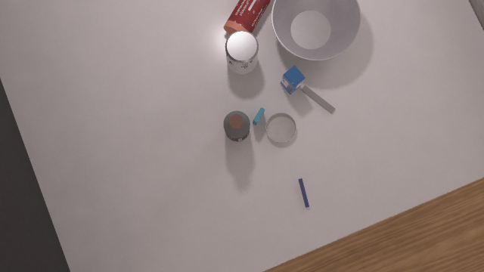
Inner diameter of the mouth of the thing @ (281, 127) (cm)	7.0 centimetres
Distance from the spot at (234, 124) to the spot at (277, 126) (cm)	17.2 centimetres
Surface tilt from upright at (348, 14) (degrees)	31°
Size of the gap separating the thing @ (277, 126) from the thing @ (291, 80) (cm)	4.9 centimetres
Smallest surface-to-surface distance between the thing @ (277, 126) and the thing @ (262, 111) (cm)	1.7 centimetres
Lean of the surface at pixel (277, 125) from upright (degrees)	90°
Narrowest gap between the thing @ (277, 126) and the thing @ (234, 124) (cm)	3.8 centimetres
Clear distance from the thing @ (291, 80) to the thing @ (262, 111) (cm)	7.7 centimetres
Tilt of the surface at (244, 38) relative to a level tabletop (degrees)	0°
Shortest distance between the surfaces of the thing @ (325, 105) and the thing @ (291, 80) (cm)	0.7 centimetres
